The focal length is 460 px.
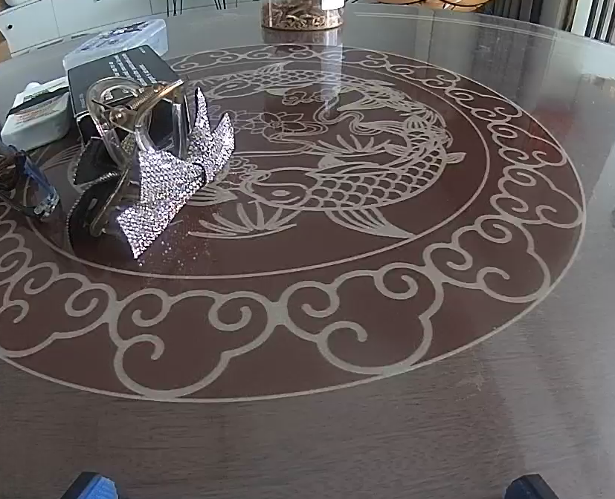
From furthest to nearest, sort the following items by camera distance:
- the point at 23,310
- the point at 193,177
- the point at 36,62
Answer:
the point at 36,62
the point at 193,177
the point at 23,310

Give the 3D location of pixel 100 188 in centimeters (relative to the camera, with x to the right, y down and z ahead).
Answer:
(-7.9, -2.7, 16.4)

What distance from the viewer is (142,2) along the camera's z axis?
233.1 cm

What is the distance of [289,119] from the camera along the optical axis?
9.92 inches

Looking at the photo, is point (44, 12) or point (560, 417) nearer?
point (560, 417)

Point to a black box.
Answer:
(118, 71)

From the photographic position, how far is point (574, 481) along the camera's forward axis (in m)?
0.101

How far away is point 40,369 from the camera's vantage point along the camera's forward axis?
5.12 inches

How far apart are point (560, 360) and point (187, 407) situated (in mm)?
119

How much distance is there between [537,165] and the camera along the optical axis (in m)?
0.225

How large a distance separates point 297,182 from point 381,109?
9.5 cm

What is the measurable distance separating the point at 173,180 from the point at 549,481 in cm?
16.7

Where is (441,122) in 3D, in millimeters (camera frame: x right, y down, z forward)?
(77, -78, 256)

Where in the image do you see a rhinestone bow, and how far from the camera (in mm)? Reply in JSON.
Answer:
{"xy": [174, 183], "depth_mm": 176}

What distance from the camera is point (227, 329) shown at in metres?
0.142

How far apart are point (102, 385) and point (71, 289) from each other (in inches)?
1.91

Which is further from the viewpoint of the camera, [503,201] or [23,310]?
[503,201]

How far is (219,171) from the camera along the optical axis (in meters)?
0.211

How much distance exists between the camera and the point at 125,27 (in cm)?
34.8

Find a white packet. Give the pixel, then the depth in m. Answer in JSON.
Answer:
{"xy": [40, 116], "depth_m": 0.248}
